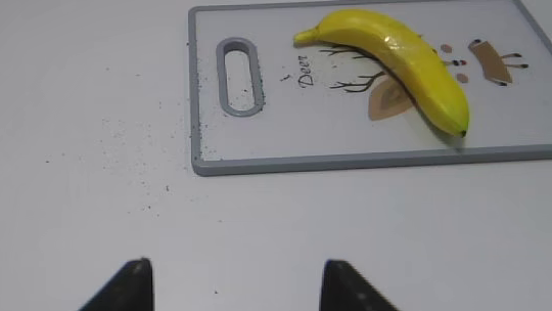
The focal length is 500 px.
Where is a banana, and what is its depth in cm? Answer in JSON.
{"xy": [382, 36], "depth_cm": 46.3}
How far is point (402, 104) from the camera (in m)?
0.447
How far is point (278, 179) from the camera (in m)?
0.409
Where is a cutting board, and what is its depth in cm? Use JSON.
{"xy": [314, 107], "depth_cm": 45.0}
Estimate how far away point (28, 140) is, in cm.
44.3
